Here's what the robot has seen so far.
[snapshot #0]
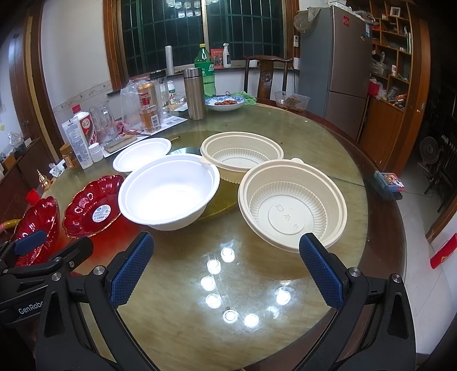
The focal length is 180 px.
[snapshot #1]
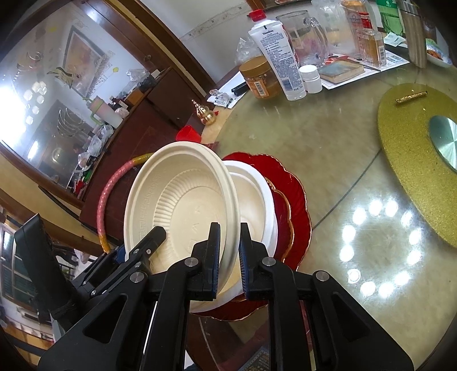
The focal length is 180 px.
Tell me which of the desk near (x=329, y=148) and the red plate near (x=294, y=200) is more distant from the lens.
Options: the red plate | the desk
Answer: the desk
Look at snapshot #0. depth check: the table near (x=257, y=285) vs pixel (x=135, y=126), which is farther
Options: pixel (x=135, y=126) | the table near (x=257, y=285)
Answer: pixel (x=135, y=126)
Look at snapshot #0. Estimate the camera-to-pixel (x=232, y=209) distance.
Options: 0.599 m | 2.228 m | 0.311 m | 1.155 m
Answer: 0.311 m
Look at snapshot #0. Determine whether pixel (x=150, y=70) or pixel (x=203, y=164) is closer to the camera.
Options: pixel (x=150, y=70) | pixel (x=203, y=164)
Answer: pixel (x=203, y=164)
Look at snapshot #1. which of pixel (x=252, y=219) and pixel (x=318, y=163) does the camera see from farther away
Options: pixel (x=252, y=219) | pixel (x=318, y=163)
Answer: pixel (x=318, y=163)
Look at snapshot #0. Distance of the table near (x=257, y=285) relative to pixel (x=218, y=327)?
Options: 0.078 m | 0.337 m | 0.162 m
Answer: 0.078 m
